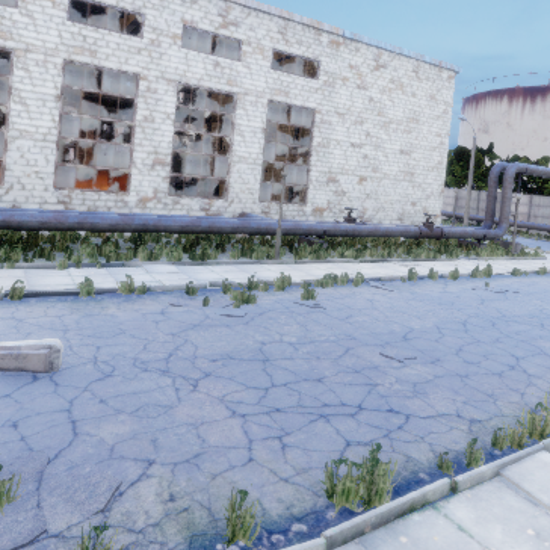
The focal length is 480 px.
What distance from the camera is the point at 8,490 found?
16.2 ft

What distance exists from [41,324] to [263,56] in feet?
57.5

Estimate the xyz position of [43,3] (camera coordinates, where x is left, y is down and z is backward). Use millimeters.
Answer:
(8791, -10386, -17959)

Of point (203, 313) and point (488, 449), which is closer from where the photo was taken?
point (488, 449)

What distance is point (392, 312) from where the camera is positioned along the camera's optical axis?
40.5 feet

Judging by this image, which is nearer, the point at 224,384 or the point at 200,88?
the point at 224,384

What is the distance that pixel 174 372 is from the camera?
7.95m

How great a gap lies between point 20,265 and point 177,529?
1125 centimetres

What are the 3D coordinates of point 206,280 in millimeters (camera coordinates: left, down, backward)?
(1884, 40, -14298)

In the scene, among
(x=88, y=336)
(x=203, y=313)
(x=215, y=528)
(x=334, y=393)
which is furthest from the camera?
(x=203, y=313)

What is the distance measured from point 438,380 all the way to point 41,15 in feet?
62.8

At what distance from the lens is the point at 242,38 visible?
2173cm

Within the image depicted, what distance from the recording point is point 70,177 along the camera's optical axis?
2280 centimetres

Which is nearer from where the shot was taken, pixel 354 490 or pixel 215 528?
pixel 215 528

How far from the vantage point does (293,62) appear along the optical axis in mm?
27833

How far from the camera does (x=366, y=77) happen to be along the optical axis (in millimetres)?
25442

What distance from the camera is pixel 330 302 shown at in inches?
503

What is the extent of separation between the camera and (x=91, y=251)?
1478 cm

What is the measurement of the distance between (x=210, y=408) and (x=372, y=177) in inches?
887

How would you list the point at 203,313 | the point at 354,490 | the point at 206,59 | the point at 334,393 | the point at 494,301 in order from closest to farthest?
the point at 354,490, the point at 334,393, the point at 203,313, the point at 494,301, the point at 206,59

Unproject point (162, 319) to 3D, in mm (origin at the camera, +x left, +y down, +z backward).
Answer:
(2234, 812, -10475)

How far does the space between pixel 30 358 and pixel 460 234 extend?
73.6ft

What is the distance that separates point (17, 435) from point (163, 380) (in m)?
2.04
